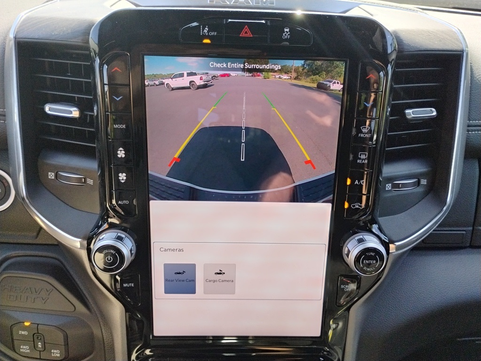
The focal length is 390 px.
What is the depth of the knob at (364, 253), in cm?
34.8
